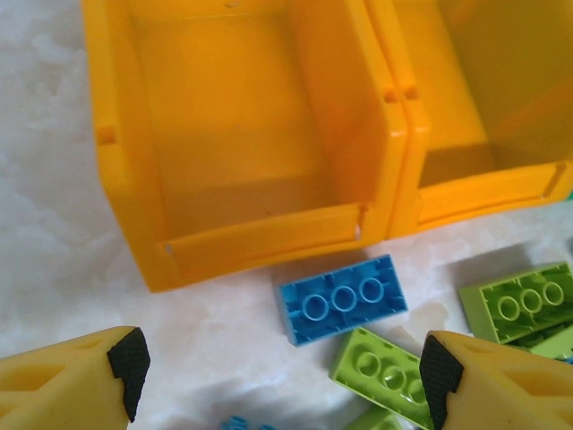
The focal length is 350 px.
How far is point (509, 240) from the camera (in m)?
0.232
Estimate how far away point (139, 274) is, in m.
0.191
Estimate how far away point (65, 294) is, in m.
0.183
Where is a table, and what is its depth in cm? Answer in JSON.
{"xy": [54, 225], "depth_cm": 18.9}
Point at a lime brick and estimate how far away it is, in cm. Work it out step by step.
Pixel: (385, 371)
Edge pixels: (377, 405), (406, 351)
Span in pixels = √((406 − 377)² + (405 − 351)²) = 61 px
Real span ≈ 3.2 cm
Distance from the camera = focal length × real span ÷ span in pixels = 350 × 3.2 ÷ 61 = 18.4 cm
